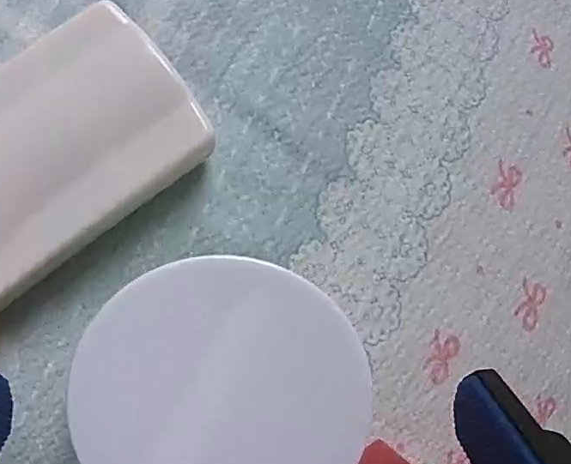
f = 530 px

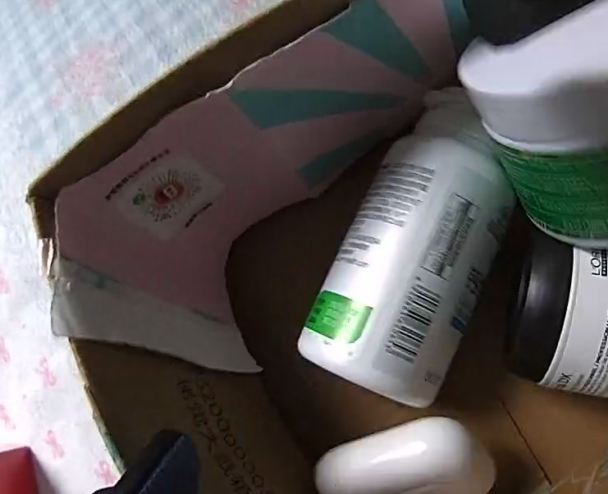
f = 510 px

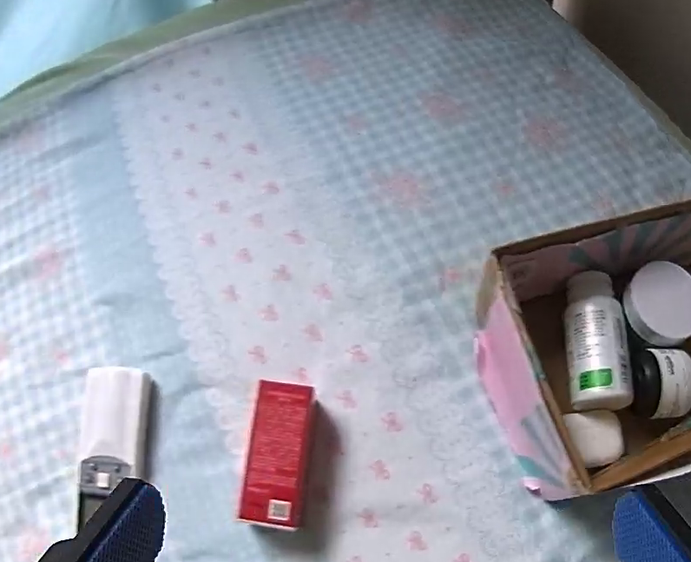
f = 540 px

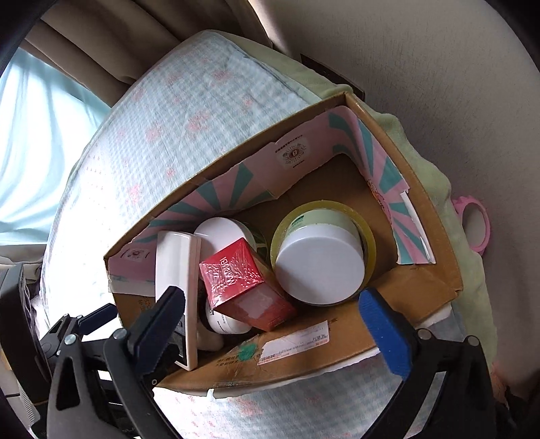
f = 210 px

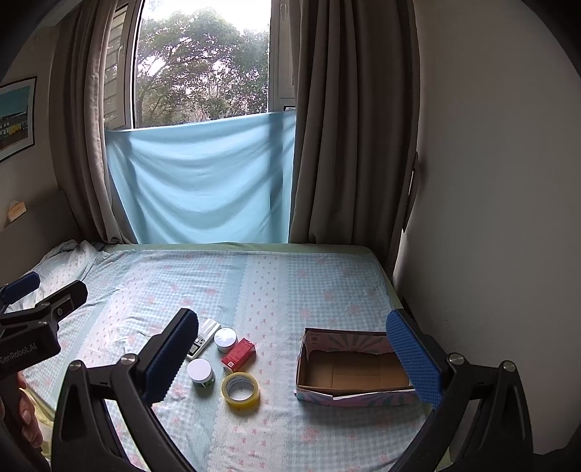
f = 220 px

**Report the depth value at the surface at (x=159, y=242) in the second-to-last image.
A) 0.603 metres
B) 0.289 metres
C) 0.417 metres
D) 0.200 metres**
D) 0.200 metres

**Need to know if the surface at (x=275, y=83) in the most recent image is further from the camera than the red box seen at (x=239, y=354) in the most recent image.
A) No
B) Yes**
B) Yes

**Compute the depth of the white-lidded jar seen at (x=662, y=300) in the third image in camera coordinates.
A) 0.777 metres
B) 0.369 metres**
B) 0.369 metres

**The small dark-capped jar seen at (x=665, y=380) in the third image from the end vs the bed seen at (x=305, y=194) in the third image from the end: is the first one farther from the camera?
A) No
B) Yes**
A) No

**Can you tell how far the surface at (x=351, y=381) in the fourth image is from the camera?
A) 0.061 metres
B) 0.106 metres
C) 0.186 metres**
C) 0.186 metres

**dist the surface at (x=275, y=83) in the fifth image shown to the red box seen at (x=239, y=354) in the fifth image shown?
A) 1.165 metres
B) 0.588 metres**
A) 1.165 metres

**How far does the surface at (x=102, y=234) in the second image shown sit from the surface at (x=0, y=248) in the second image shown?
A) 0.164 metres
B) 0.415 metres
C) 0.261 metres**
A) 0.164 metres

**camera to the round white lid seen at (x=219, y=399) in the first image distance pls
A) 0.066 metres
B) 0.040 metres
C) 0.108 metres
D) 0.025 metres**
C) 0.108 metres

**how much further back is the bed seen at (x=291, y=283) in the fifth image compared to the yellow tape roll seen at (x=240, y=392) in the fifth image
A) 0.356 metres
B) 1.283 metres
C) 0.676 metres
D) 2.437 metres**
A) 0.356 metres

